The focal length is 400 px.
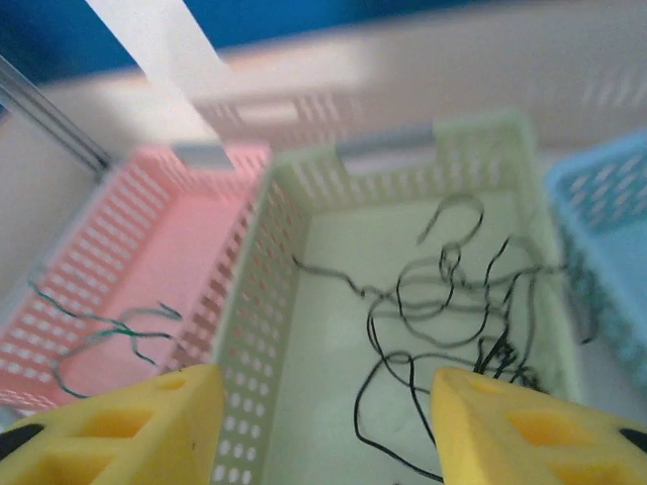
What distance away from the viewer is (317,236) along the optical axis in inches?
15.32

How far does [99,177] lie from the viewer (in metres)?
0.710

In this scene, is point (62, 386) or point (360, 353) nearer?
point (360, 353)

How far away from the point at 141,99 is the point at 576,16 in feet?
1.604

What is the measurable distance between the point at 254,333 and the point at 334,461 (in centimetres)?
10.6

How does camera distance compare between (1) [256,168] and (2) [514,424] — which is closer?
(2) [514,424]

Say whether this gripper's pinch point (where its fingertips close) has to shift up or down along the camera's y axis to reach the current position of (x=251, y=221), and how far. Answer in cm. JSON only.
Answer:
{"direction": "up", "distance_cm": 5.0}

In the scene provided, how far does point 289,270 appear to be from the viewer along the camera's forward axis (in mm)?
356

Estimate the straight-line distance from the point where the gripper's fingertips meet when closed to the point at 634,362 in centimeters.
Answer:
20.3

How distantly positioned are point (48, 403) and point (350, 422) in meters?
0.302

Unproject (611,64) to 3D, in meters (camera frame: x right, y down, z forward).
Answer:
(0.210, -0.129, 0.285)

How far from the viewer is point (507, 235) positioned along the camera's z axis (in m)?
0.314

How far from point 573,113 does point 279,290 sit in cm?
28.6

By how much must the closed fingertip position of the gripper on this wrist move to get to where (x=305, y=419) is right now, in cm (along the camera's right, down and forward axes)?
(-1.3, 10.0, 20.4)

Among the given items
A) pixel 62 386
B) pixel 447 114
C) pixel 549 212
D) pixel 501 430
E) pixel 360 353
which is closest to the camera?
pixel 501 430

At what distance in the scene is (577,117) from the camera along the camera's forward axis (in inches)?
12.94

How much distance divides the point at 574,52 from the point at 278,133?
311mm

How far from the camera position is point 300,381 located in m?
0.316

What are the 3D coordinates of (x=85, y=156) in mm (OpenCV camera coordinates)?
(-406, -149, 678)

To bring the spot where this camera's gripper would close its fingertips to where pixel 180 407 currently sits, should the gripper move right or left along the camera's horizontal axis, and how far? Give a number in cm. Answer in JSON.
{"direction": "left", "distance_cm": 2.7}

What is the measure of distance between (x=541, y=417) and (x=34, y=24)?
2.038 ft

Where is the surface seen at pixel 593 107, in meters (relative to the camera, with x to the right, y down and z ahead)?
(0.219, -0.109, 0.316)

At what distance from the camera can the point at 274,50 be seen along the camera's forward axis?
0.379 m

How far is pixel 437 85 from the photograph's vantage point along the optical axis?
350 millimetres

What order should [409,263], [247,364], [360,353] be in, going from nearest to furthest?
[247,364] → [360,353] → [409,263]

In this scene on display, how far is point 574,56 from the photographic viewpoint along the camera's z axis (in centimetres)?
28.9

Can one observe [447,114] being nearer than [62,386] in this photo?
Yes
